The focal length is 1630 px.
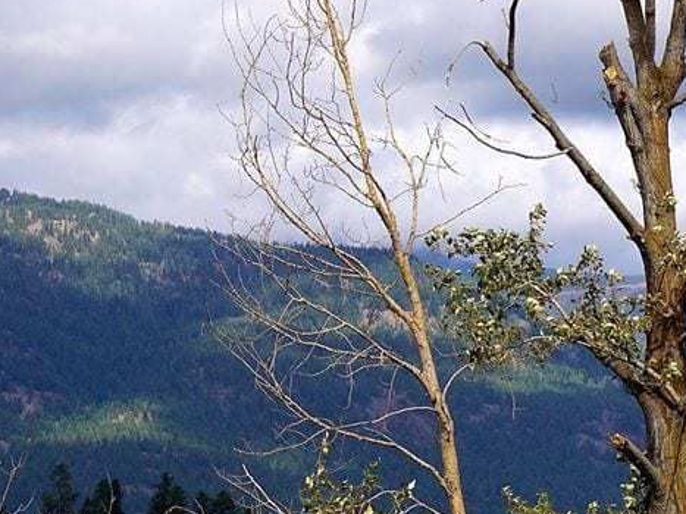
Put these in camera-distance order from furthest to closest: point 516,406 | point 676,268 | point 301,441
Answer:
point 516,406, point 301,441, point 676,268

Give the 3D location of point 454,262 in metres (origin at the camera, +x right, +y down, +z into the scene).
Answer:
(1.00, 0.05, 14.58)

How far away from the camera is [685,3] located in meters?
12.4

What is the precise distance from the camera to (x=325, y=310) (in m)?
18.1

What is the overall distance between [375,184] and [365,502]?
3707mm

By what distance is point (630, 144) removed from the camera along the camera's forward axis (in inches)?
486

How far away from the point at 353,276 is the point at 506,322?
605cm

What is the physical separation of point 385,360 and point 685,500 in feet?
20.6

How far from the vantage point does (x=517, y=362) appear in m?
12.6

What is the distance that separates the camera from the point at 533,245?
12.1m

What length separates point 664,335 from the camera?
1174 centimetres

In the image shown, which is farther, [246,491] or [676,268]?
[246,491]

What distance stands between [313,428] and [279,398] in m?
1.81

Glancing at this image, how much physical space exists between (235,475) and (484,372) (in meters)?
6.43

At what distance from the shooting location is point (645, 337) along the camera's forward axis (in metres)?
11.9

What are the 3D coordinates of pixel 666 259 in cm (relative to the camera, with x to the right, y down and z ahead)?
(233, 2, 1164)

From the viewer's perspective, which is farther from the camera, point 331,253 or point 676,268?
point 331,253

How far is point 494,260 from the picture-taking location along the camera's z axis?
1205 centimetres

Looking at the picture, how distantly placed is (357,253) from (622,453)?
952 centimetres

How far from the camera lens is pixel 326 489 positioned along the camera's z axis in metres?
17.7

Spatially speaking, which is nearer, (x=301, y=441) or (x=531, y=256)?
(x=531, y=256)

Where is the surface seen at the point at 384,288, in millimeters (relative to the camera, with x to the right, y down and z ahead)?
(469, 360, 18599)

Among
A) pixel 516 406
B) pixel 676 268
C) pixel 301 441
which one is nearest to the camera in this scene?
pixel 676 268
